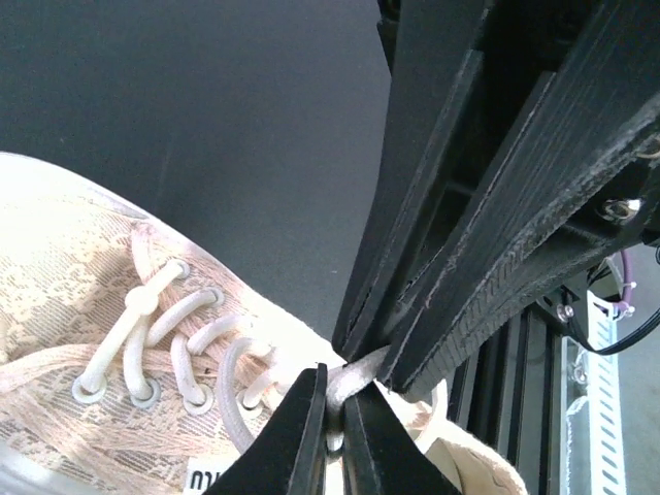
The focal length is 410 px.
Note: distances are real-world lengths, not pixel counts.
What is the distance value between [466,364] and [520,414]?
0.049 metres

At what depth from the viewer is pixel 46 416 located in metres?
0.111

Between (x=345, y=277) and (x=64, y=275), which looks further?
(x=345, y=277)

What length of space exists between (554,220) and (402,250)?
2.5 centimetres

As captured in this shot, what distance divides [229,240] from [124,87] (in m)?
0.103

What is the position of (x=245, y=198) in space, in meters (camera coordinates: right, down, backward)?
(-0.048, -0.030, -0.231)

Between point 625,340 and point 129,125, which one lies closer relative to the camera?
point 129,125

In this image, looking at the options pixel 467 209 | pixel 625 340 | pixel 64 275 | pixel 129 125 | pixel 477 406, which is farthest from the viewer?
pixel 625 340

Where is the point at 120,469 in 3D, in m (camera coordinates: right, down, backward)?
(-0.060, 0.062, -0.114)

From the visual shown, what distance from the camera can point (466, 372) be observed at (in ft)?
0.876

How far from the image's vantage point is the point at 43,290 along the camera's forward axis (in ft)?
0.431

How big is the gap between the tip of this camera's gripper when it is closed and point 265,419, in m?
0.041

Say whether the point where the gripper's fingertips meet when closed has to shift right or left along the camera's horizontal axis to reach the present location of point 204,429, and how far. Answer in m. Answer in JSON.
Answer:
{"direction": "left", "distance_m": 0.039}

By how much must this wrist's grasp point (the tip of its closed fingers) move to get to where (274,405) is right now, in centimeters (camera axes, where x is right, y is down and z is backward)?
(-1.8, 1.5, -3.1)

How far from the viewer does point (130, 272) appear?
0.490ft

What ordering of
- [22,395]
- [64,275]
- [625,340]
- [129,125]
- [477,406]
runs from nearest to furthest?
1. [22,395]
2. [64,275]
3. [129,125]
4. [477,406]
5. [625,340]

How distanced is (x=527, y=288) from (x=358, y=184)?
20.7cm

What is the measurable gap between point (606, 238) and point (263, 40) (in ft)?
0.910

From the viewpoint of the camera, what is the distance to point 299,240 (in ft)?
0.782

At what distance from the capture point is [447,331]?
68 mm

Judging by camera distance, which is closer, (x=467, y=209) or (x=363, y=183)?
(x=467, y=209)

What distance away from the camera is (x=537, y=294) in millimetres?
89

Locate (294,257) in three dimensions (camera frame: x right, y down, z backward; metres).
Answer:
(-0.021, 0.004, -0.231)

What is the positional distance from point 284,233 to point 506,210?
0.588 feet

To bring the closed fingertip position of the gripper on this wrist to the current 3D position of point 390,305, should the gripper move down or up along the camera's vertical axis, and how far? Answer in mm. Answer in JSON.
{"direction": "up", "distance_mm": 22}

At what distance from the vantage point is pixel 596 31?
5.9cm

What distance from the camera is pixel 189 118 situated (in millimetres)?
233
